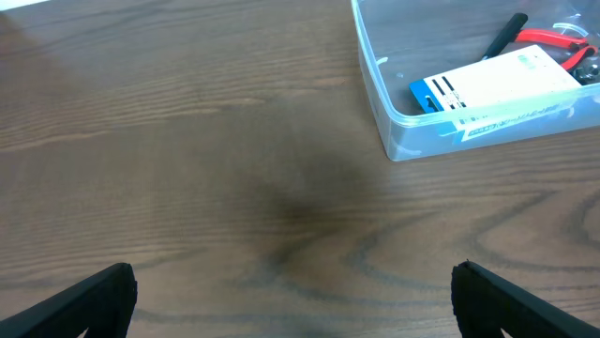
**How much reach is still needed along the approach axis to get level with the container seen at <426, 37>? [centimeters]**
37.9 cm

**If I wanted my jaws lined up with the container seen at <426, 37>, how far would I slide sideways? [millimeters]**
Right by 168 mm

